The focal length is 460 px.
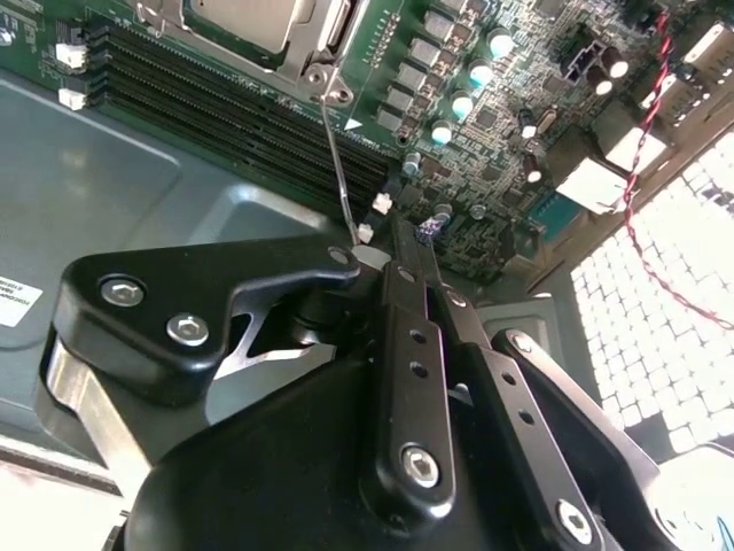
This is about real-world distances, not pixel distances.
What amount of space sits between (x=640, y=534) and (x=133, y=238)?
0.188m

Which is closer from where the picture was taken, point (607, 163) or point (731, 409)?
point (731, 409)

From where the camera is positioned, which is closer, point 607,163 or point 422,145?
point 607,163

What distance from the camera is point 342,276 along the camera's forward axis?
10.7cm

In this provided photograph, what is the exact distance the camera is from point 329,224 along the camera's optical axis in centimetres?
24.2

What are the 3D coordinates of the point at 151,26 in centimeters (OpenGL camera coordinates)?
(-8.6, 9.9, -18.1)

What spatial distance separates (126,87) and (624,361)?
9.05 inches

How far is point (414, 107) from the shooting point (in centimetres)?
19.1

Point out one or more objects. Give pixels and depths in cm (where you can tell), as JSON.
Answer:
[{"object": "cpu", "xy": [247, 15]}, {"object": "thin locking lever", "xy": [335, 161], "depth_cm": 20.8}]

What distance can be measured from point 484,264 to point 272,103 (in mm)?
135

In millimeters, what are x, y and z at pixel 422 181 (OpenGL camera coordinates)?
(27, 43, -216)

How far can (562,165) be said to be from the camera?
18.0 centimetres

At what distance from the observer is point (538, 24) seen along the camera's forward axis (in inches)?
6.46

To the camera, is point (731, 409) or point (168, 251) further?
point (731, 409)

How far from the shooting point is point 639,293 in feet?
0.502

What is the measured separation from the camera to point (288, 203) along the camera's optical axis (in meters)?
0.237

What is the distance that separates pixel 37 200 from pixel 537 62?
20.3 cm

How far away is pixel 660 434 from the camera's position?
126 mm
